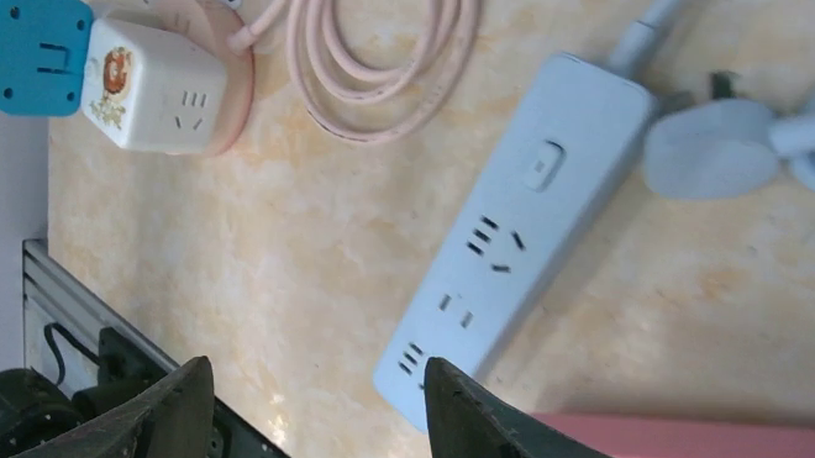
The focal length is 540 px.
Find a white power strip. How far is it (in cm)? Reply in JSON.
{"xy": [561, 162], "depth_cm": 19.8}
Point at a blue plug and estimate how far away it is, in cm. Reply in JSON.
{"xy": [33, 26], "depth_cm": 26.7}
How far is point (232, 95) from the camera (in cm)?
32.7
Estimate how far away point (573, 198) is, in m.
0.197
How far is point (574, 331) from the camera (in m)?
0.232
